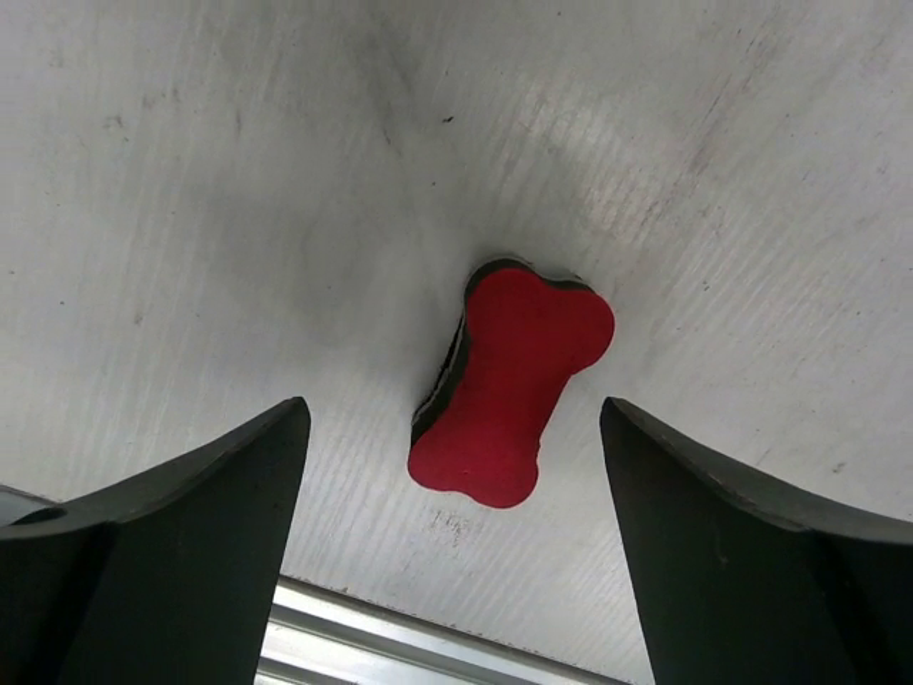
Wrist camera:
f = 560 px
Query: Forward distance along the gripper's axis, fingertips to the red eraser?
Result: Looks like 0.4 in.
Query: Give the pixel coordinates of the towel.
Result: I don't see any towel in this image.
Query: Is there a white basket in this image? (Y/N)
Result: N.
